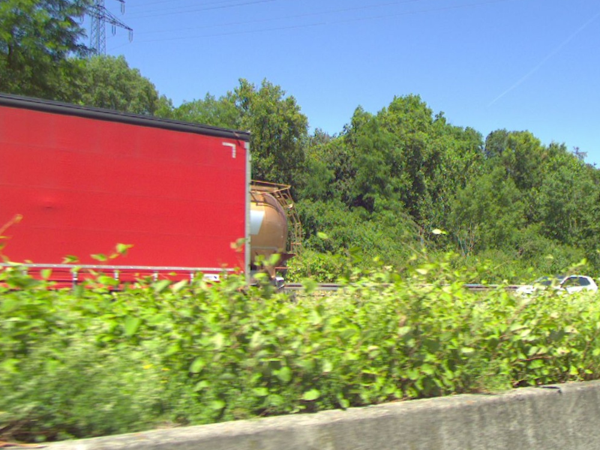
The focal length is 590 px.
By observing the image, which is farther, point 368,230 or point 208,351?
point 368,230

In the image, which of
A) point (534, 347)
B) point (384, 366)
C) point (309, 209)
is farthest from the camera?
point (309, 209)

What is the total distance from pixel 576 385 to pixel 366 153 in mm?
55577

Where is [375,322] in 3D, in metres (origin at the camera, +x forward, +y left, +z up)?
(3.07, -0.40, -0.49)

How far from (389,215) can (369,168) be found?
808 cm

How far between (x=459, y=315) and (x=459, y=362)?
321 millimetres

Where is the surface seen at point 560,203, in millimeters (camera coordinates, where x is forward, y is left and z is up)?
(51801, -22905, 1750)

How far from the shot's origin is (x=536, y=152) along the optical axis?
263 ft

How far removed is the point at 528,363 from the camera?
137 inches

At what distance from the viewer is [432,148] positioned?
7011cm

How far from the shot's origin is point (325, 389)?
2791mm

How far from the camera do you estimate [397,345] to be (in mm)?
3013

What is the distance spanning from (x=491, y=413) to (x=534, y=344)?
0.64 m

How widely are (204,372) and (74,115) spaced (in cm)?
881

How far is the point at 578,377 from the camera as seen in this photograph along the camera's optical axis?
377cm

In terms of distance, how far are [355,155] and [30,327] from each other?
60.1 meters

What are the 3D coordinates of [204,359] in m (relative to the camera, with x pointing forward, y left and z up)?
(2.73, 0.44, -0.60)

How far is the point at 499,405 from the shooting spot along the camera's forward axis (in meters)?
3.14

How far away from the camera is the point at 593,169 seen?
53107mm

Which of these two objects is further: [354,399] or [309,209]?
[309,209]

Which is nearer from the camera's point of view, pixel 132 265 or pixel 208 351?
pixel 208 351

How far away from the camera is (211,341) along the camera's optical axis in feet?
9.19

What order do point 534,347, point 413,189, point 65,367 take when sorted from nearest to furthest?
point 65,367 → point 534,347 → point 413,189
